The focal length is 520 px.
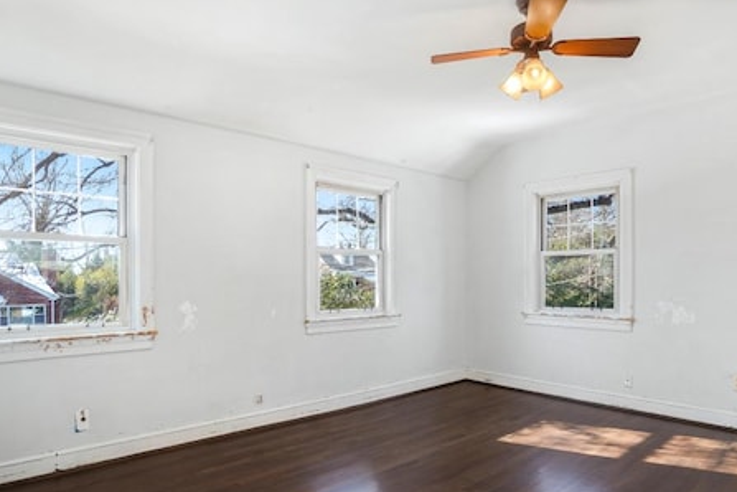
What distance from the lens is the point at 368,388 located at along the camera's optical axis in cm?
502

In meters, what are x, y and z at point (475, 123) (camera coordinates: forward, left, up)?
(4.84, -0.99, 1.12)

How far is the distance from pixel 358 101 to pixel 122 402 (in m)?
2.79

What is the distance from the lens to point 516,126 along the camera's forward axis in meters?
5.03

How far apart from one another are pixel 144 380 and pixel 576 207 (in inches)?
165

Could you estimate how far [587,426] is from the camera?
4103 mm

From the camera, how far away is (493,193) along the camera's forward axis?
5790 mm

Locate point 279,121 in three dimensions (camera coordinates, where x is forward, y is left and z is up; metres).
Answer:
(4.21, 0.70, 0.98)

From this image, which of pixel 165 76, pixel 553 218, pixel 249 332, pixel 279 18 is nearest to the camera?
pixel 279 18

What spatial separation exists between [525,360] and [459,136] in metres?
2.43

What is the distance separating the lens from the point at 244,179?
4.25 meters

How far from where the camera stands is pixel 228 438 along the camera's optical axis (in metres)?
3.88

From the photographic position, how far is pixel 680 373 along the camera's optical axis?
427 centimetres

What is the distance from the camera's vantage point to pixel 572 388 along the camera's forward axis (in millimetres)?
4949

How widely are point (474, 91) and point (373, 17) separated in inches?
54.3

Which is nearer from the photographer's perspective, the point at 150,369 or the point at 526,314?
the point at 150,369

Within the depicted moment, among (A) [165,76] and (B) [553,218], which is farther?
(B) [553,218]

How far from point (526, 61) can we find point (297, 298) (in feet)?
8.73

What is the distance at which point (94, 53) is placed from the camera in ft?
10.3

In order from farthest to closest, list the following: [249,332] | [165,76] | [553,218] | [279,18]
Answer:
[553,218]
[249,332]
[165,76]
[279,18]

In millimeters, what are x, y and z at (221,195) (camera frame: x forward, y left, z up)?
(4108, 1144, 383)

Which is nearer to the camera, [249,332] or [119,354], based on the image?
[119,354]

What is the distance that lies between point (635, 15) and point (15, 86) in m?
3.70
